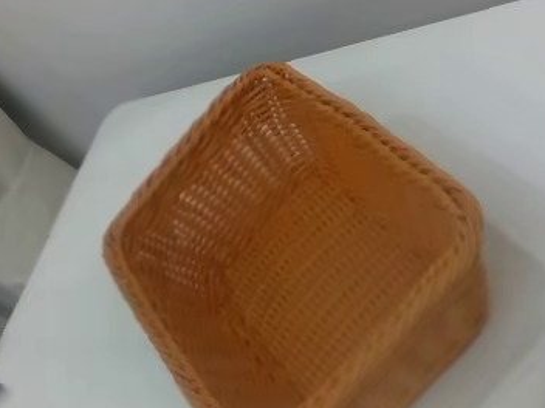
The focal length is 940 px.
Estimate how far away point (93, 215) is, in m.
0.94
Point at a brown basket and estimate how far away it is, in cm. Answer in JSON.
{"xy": [296, 261], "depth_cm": 69.2}
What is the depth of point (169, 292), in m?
0.70
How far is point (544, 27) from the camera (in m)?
0.62
